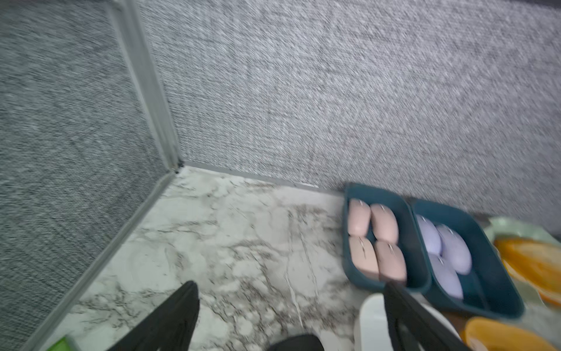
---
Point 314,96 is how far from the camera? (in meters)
Its depth is about 0.455 m.
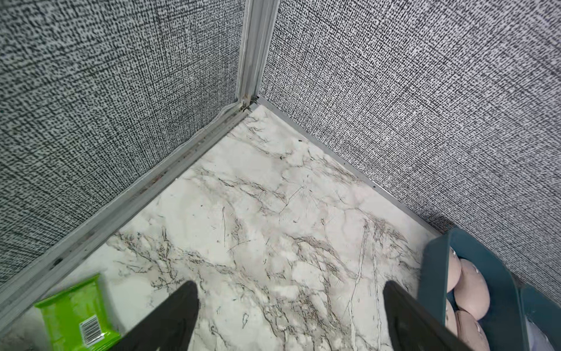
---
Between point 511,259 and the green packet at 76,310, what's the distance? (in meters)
roughly 0.769 m
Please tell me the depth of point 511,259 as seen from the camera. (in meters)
Estimated at 0.441 m.
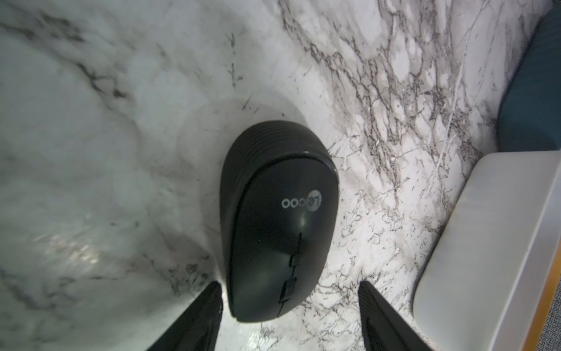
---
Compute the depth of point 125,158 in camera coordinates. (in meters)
0.073 m or so.
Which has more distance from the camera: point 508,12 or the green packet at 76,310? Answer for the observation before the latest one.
That's point 508,12.
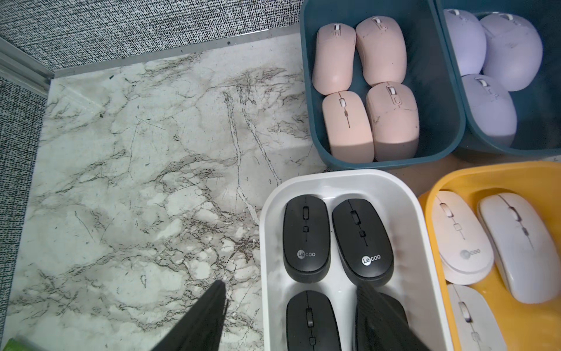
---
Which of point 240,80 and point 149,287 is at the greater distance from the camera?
Point 240,80 is the farther one.
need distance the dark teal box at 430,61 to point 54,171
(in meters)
Around 0.559 m, point to point.
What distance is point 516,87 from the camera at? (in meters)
About 0.250 m from the camera.
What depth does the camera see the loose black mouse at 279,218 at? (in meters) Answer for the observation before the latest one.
I'd estimate 0.080 m.
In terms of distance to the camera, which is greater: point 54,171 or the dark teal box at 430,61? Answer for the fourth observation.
Point 54,171 is more distant.
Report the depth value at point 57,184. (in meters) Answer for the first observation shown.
Somewhere near 0.341 m.
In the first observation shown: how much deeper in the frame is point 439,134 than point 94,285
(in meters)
0.118 m farther.
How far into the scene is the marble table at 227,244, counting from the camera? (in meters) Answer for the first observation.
About 0.429 m from the camera.
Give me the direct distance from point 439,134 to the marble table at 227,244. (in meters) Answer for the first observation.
Approximately 0.544 m.
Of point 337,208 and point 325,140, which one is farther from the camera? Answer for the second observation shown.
Point 325,140.
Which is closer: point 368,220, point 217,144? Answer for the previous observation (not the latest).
Pretty sure it's point 217,144.
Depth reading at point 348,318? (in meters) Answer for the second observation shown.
I'd say 0.309 m.
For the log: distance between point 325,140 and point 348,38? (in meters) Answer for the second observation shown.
They're about 0.202 m apart.
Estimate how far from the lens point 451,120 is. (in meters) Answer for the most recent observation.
Roughly 0.208 m from the viewpoint.
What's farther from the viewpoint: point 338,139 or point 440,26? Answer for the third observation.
My answer is point 440,26.
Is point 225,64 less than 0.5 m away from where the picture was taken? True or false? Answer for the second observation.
true
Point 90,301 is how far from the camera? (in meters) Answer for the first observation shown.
About 0.331 m.
